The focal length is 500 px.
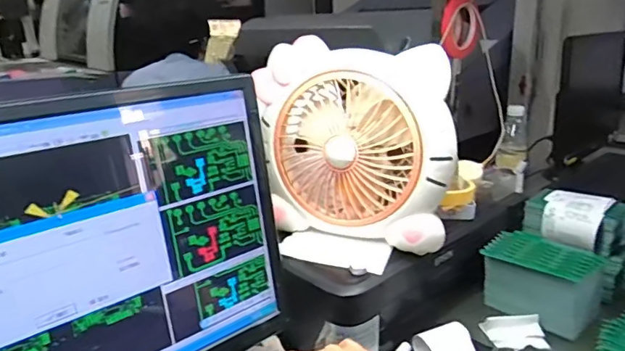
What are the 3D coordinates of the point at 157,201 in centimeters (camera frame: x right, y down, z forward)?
(-15.0, 2.6, 48.7)

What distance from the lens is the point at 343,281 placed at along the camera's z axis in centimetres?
60.1

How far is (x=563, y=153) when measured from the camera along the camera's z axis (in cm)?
123.1

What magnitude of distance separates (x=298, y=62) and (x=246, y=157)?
0.163 meters

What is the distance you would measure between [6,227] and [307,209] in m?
0.365

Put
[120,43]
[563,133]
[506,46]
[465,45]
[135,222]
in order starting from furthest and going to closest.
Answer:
1. [120,43]
2. [506,46]
3. [563,133]
4. [465,45]
5. [135,222]

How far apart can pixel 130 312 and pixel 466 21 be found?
808mm

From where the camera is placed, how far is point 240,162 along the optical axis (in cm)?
54.7

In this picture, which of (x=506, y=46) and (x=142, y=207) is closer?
(x=142, y=207)

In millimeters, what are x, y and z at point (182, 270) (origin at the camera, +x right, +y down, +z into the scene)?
(-132, 96, 510)

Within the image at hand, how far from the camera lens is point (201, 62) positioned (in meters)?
1.906

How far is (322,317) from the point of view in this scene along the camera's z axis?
1.972 ft

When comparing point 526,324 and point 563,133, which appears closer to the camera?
point 526,324

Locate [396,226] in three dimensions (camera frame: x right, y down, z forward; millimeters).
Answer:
(107, 65, 636)

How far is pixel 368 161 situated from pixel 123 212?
0.972 feet

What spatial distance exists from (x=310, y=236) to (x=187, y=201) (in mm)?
224

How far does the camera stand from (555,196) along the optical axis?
82.1cm

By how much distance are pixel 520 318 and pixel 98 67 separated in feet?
7.884

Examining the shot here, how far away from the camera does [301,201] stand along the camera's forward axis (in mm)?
680

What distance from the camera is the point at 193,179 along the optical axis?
0.510 meters

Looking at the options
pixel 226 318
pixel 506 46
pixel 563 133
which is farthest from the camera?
pixel 506 46

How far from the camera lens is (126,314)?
47.2 cm

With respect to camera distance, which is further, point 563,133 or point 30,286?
point 563,133
